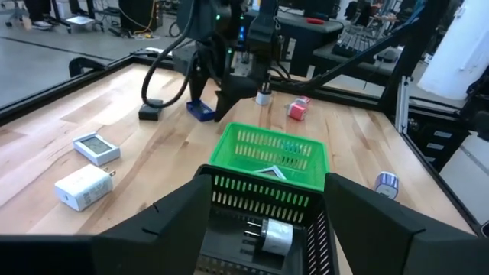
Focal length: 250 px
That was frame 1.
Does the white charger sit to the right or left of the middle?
Left
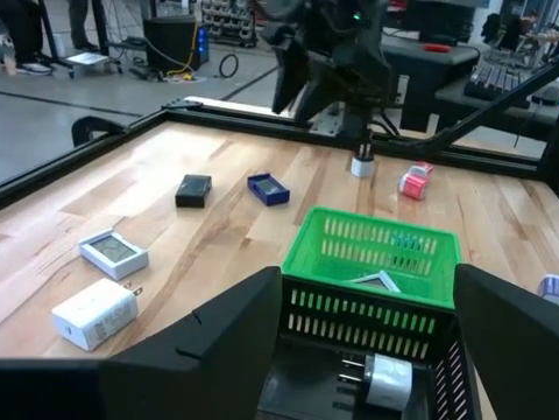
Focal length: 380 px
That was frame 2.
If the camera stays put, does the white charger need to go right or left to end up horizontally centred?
Right
